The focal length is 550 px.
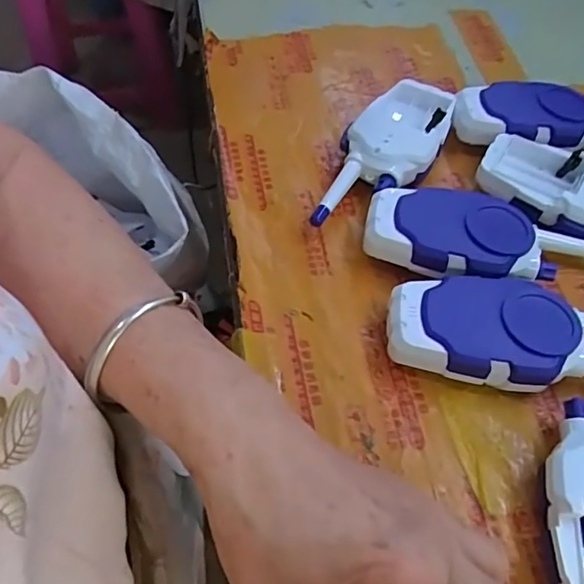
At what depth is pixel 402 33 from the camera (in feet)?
1.791

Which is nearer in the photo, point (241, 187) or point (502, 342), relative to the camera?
point (502, 342)

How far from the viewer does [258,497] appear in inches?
7.55

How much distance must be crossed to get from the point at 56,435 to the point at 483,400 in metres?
0.229

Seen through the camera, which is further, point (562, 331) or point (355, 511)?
point (562, 331)

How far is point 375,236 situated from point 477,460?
0.475 ft

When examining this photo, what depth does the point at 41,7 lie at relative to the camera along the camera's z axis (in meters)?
1.183

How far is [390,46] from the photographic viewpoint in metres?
0.535

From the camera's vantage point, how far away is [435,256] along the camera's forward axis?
340 millimetres

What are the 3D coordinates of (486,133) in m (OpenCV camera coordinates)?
(0.148, -0.120, 0.416)

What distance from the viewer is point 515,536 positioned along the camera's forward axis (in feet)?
0.905

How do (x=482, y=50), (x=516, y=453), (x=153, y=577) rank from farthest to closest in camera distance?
(x=482, y=50)
(x=516, y=453)
(x=153, y=577)

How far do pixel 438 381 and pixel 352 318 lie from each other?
64 millimetres

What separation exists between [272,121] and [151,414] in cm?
30.7

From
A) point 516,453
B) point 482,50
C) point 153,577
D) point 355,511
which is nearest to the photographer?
point 355,511

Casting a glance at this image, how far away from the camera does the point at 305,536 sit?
0.184 meters

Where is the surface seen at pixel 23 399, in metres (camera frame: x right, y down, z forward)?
(-0.088, 0.035, 0.179)

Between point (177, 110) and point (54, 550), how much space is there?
4.064 ft

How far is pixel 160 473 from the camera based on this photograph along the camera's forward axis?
29.4cm

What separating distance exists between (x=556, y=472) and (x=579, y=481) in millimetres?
11

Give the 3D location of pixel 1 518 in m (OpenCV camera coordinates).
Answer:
(-0.085, 0.066, 0.159)

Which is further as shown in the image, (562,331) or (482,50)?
(482,50)

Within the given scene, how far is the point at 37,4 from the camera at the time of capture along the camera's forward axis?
117.3 centimetres
